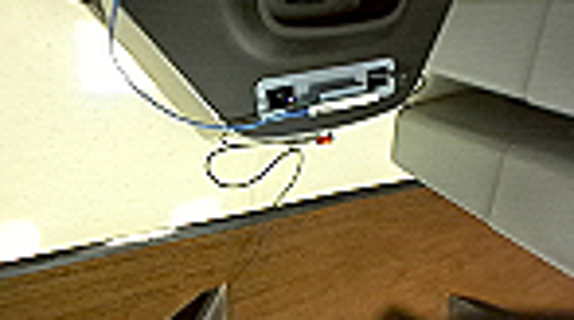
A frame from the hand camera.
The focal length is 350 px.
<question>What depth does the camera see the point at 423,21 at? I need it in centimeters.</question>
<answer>Its depth is about 53.1 centimeters.</answer>
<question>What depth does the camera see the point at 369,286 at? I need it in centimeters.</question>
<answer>Its depth is about 126.4 centimeters.</answer>
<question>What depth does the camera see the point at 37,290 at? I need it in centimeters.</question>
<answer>Its depth is about 73.8 centimeters.</answer>
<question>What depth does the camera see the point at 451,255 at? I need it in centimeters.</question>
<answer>Its depth is about 147.4 centimeters.</answer>
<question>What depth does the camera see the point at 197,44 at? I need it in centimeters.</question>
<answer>Its depth is about 38.4 centimeters.</answer>
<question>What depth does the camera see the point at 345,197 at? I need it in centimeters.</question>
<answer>Its depth is about 111.1 centimeters.</answer>
